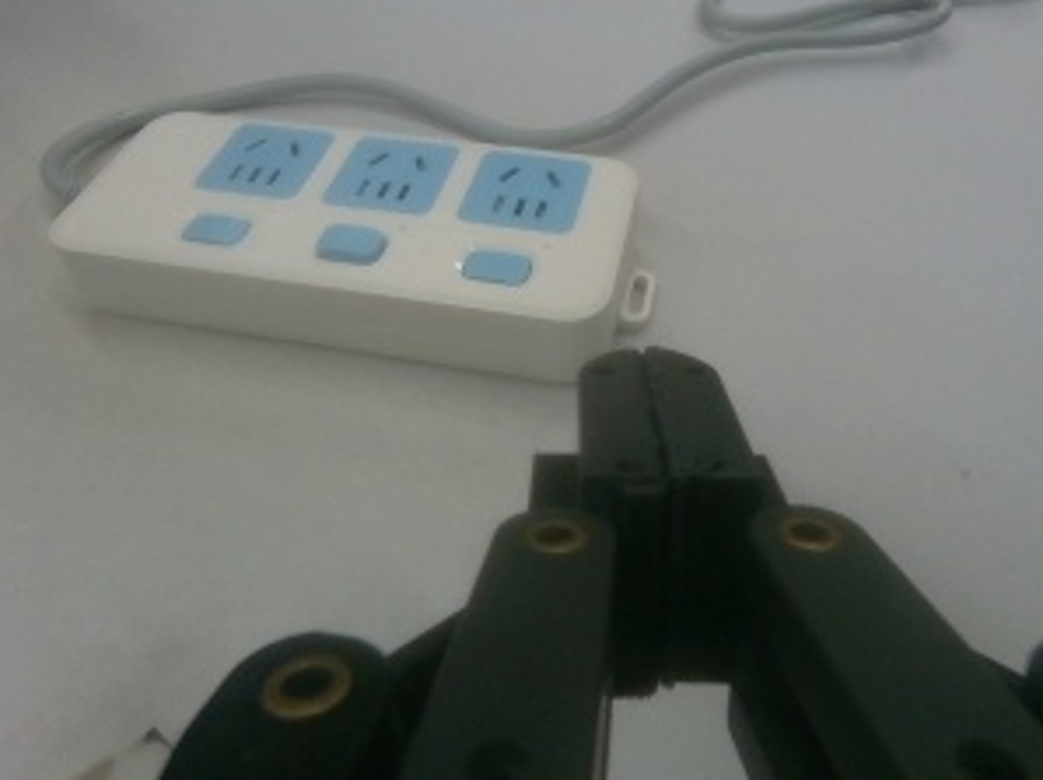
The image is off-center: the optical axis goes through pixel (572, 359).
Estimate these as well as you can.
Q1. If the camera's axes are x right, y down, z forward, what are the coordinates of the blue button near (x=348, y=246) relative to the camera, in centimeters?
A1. (-6.2, -3.1, 21.0)

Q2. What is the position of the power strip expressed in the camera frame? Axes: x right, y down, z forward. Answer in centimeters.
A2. (-4.5, -3.2, 21.3)

